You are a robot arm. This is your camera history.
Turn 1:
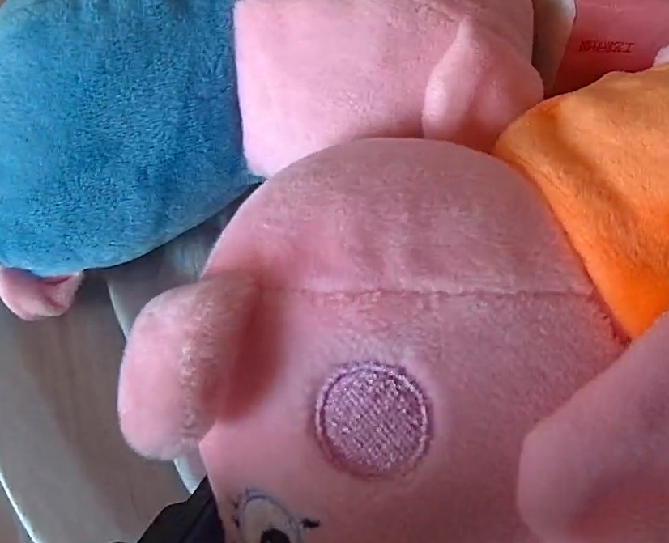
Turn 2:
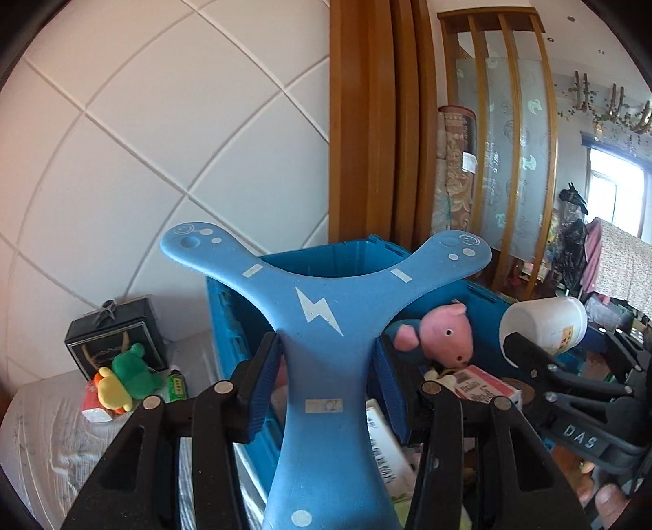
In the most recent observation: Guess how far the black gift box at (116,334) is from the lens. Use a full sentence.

The z-distance from the camera to the black gift box at (116,334) is 449 mm.

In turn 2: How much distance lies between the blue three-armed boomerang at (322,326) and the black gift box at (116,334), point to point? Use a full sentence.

As the crow flies, the blue three-armed boomerang at (322,326) to the black gift box at (116,334) is 622 mm.

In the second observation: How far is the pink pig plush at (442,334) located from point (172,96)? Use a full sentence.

The segment joining the pink pig plush at (442,334) and point (172,96) has a length of 808 mm.

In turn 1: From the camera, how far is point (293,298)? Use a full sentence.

Point (293,298) lies at roughly 91 mm from the camera.

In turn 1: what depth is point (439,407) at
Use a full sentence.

The camera is separated from point (439,407) by 81 mm.

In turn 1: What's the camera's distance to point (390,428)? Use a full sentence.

In camera coordinates, point (390,428) has a depth of 84 mm.

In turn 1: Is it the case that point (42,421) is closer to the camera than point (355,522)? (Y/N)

N

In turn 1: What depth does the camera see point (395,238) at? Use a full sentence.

From where the picture was taken, point (395,238) is about 85 mm away.

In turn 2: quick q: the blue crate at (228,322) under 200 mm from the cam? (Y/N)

N

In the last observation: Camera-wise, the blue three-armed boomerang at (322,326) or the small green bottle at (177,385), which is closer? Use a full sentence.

Measured from the camera, the closer of the blue three-armed boomerang at (322,326) and the small green bottle at (177,385) is the blue three-armed boomerang.

